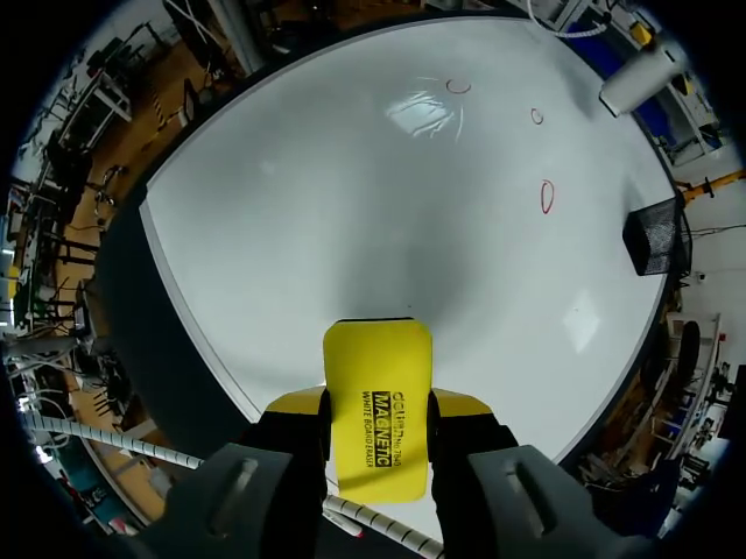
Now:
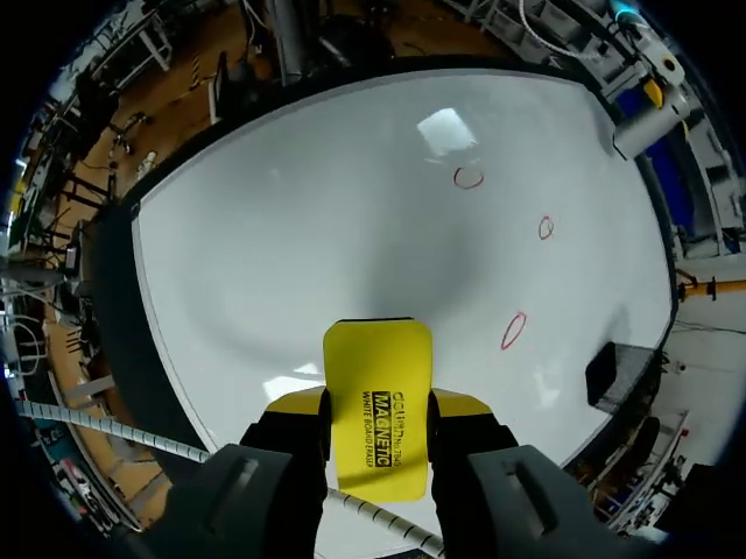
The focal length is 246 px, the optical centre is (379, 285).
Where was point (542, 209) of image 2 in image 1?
[527, 102]
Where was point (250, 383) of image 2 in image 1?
[297, 310]
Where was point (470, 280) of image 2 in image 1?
[492, 155]
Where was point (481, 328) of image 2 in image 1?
[519, 195]
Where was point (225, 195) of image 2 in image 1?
[240, 140]
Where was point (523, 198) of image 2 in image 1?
[509, 96]
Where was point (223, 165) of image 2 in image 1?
[232, 122]
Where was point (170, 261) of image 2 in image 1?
[188, 217]
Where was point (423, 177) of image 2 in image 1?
[421, 89]
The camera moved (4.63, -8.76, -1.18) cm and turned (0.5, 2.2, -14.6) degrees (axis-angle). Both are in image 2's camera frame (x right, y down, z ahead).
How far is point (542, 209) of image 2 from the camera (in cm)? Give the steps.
Match in image 1: (527, 102)
Lens distortion: too large to triangulate
Depth ~ 22.2 cm
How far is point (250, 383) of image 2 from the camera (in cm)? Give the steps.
Match in image 1: (297, 310)
Lens distortion: too large to triangulate
Depth ~ 19.2 cm
